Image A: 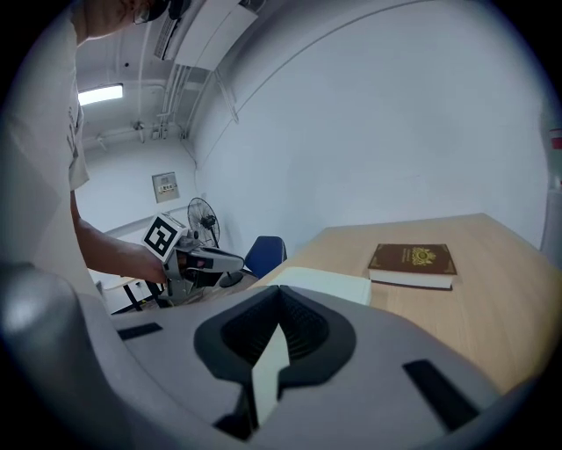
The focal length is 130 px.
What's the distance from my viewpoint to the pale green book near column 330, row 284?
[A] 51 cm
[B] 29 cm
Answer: B
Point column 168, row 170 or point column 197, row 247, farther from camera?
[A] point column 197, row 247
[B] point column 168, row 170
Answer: B
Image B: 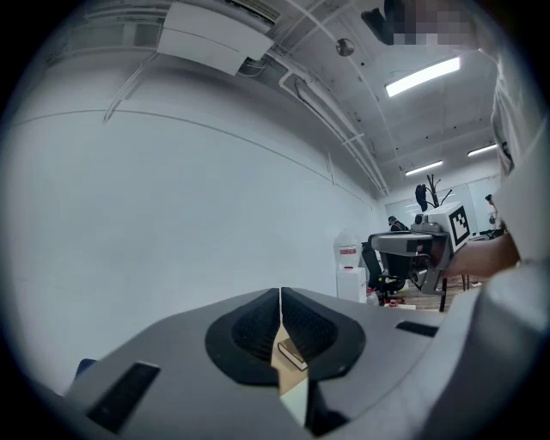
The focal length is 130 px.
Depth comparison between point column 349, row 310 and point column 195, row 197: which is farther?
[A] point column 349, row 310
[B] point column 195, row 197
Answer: B
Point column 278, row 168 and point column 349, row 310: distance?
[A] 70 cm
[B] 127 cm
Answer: B
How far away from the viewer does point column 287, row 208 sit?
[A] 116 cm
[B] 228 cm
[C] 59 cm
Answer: A
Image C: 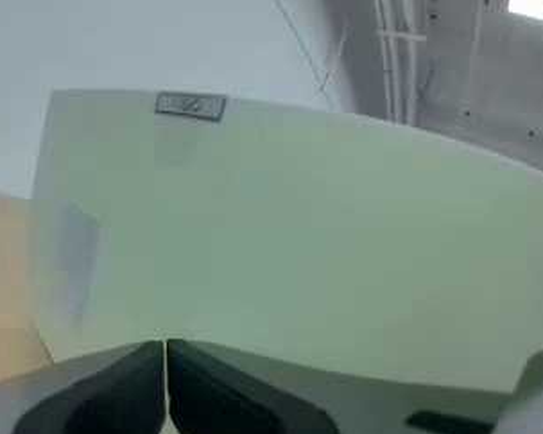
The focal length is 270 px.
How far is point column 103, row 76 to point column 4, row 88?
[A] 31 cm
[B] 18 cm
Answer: A
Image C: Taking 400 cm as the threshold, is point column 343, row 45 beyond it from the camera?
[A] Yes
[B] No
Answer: B
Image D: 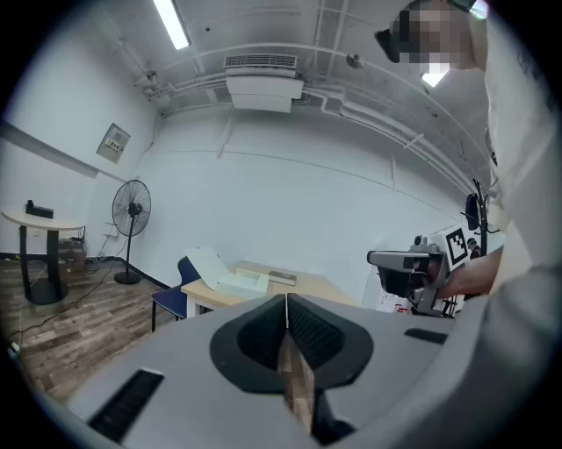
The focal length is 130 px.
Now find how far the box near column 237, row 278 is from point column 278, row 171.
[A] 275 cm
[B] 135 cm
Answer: B
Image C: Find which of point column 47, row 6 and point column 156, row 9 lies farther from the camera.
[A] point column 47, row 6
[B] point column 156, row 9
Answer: B
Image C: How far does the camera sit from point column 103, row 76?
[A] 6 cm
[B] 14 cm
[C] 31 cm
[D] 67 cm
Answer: D
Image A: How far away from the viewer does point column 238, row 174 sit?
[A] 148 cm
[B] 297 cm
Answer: A
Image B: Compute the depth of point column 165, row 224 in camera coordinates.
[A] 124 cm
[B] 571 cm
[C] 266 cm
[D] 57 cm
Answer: D
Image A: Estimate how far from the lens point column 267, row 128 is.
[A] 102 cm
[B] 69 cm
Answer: A
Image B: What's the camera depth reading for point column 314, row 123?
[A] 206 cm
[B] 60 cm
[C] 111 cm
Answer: A
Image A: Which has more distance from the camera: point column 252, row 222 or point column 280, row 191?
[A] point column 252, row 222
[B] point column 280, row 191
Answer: A
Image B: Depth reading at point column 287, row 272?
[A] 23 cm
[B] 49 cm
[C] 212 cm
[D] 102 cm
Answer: D
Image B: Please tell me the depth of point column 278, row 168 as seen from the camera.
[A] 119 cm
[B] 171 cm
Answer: A
